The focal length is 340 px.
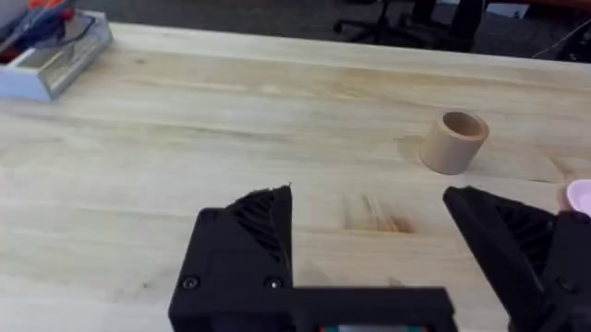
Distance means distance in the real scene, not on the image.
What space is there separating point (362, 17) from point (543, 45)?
1417mm

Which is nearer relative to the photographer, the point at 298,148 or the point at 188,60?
the point at 298,148

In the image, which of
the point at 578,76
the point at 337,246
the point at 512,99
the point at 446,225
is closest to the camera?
the point at 337,246

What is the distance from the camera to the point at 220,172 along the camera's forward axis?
1.257 ft

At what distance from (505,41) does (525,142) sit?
8.944 ft

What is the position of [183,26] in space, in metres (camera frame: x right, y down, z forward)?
(-0.813, -1.063, 2.495)

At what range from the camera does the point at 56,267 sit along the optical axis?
29.6 cm

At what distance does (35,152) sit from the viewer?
0.384 m

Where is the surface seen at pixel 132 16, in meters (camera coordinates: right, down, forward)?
(-1.220, -1.167, 2.557)

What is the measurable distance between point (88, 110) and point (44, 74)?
7.1 cm

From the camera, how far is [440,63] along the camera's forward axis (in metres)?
0.590

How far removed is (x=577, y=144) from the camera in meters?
0.463

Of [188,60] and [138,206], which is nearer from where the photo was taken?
[138,206]

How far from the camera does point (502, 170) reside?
0.419 meters

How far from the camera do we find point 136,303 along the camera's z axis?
0.919 ft

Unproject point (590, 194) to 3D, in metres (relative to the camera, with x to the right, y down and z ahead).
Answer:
(0.348, 0.029, 0.393)

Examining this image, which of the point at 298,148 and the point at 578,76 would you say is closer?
the point at 298,148

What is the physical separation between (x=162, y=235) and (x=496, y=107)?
0.498m

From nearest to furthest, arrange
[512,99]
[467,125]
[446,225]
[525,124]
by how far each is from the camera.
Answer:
[446,225] < [467,125] < [525,124] < [512,99]

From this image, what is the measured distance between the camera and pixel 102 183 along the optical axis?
0.362 meters

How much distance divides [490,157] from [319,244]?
0.267 meters

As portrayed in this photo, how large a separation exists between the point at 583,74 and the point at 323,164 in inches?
21.44

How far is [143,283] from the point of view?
11.49 inches
